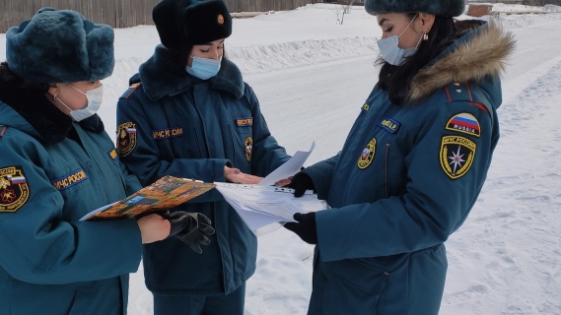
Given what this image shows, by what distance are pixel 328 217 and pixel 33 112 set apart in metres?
1.05

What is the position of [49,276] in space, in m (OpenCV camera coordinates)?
(-0.71, 0.36, 1.57)

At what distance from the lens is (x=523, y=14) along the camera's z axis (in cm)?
4455

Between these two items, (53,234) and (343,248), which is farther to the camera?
(343,248)

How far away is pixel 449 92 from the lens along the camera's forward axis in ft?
5.82

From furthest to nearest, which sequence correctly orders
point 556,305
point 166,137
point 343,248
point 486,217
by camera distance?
point 486,217 > point 556,305 > point 166,137 > point 343,248

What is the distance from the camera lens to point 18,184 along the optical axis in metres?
1.51

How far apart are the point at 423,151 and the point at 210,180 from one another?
981 millimetres

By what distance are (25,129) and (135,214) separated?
45 cm

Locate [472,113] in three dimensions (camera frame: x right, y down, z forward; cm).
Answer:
(63, -15, 173)

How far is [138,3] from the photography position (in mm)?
23373

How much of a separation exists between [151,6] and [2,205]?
24277 millimetres

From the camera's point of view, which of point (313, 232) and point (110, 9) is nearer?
point (313, 232)

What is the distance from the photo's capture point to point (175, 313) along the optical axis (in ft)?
8.22

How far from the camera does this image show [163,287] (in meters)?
2.44

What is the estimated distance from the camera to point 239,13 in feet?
96.3

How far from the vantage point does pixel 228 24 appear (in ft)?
7.95

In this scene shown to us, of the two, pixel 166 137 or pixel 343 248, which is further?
pixel 166 137

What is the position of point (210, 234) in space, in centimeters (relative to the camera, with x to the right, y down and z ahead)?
(-30, 33, 224)

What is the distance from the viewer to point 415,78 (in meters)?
1.87

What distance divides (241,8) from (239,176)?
101 ft

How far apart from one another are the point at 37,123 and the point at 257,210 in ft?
2.66

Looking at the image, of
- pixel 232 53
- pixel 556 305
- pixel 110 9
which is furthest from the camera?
pixel 110 9
